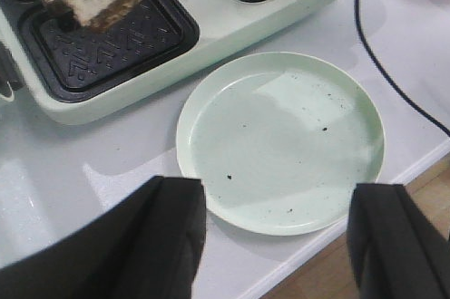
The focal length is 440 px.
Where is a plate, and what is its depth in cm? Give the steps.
Position in the image: (278, 135)
Opposite edges: (176, 144), (383, 144)
Size in pixels = 383 − 176 = 207 px
Actual size ≈ 18.3 cm
Depth = focal length × actual size ÷ size in pixels = 440 × 18.3 ÷ 207 = 38.9 cm
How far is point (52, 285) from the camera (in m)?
0.069
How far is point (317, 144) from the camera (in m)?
0.407
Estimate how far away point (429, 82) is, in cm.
45.7
